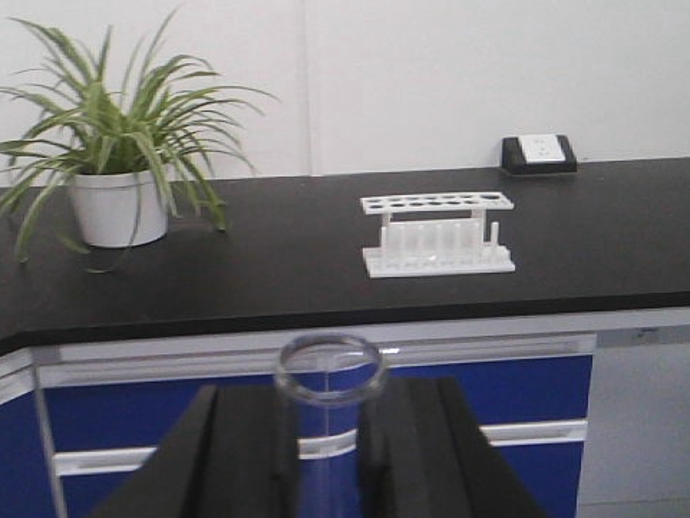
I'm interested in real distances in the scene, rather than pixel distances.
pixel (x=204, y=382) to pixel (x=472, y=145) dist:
0.9 meters
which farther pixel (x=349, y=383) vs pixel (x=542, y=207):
pixel (x=542, y=207)
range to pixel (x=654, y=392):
1.5 meters
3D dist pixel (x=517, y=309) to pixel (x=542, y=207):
0.4 meters
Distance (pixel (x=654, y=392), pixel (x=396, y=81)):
0.9 meters
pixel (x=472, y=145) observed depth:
1.6 meters
